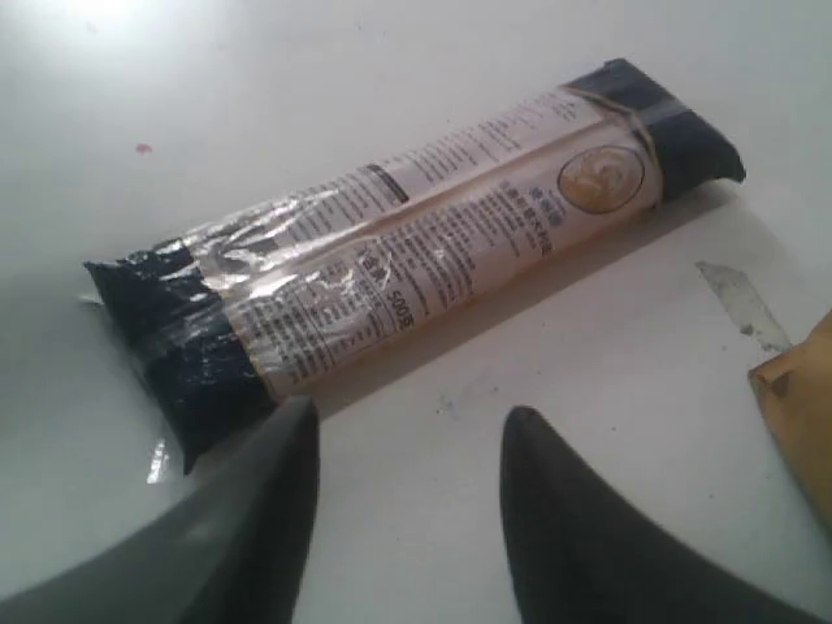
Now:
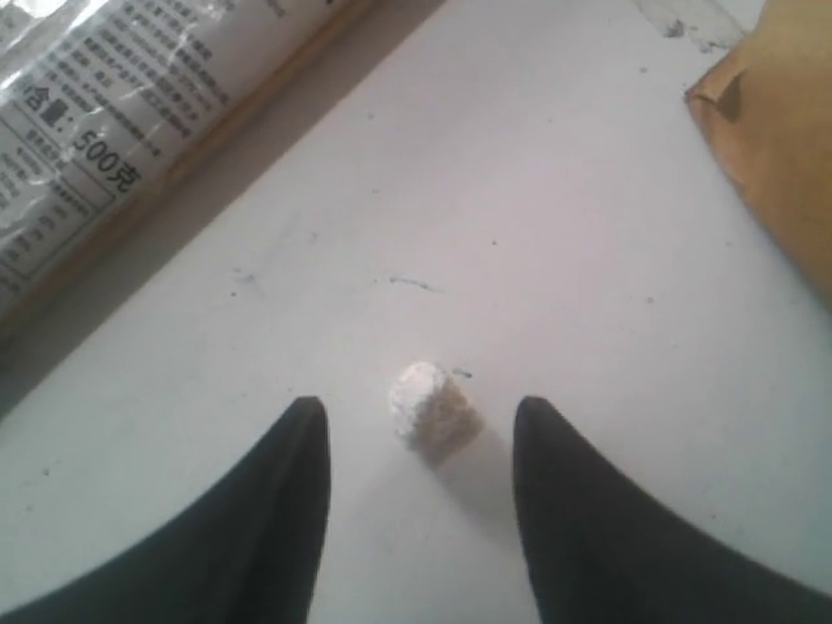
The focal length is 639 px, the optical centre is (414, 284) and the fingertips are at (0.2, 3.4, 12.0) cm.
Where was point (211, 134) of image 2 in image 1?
[455, 310]
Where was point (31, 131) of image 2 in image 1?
[363, 280]
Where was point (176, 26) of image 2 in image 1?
[459, 246]
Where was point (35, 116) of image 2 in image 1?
[367, 272]
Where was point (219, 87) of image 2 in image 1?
[471, 286]
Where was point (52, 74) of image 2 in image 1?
[382, 252]
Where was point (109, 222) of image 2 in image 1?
[386, 345]
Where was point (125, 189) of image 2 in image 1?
[403, 328]
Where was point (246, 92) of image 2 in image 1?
[482, 292]
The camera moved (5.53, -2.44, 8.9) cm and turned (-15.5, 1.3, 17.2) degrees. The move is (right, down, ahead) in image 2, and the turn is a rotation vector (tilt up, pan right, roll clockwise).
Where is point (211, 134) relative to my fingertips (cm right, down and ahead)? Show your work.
In image 1: (455, 310)
Lens distortion: small
Corrected for the turn = (455, 310) rotated by (15.5, -1.3, -17.2) degrees = (421, 126)
Disparity in x = 421 − 211 = 210 px
Pixels from centre = 421 − 414 = 7 px
Depth = (focal length × move right − pixels from centre × move ahead) ÷ disparity = (639 × 5.53 − 7 × 8.9) ÷ 210 = (3533.67 − 62.3) ÷ 210 = 3471.37 ÷ 210 = 16.5 cm
Right of the camera = (x − centre x) × depth ÷ focal length = (211 − 414) × 16.5 ÷ 639 = -5.2 cm
Down from the camera = (y − centre y) × depth ÷ focal length = (134 − 284) × 16.5 ÷ 639 = -3.9 cm
Offset = (right, down, depth) − fingertips = (-5.2, -3.9, 16.5) − (0.2, 3.4, 12.0) = (-5.4, -7.3, 4.5) cm
Would closing now pinch that exact spot? no
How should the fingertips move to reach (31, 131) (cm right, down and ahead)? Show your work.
In image 1: (363, 280)
Lens distortion: small
Corrected for the turn = (363, 280) rotated by (15.5, -1.3, -17.2) degrees = (321, 123)
Disparity in x = 321 − 31 = 290 px
Pixels from centre = 321 − 414 = -93 px
Depth = (focal length × move right − pixels from centre × move ahead) ÷ disparity = (639 × 5.53 − (-93) × 8.9) ÷ 290 = (3533.67 − (-827.7)) ÷ 290 = 4361.37 ÷ 290 = 15.0 cm
Right of the camera = (x − centre x) × depth ÷ focal length = (31 − 414) × 15.0 ÷ 639 = -9.0 cm
Down from the camera = (y − centre y) × depth ÷ focal length = (131 − 284) × 15.0 ÷ 639 = -3.6 cm
Offset = (right, down, depth) − fingertips = (-9.0, -3.6, 15.0) − (0.2, 3.4, 12.0) = (-9.2, -7.0, 3.0) cm
Would closing now pinch that exact spot? no
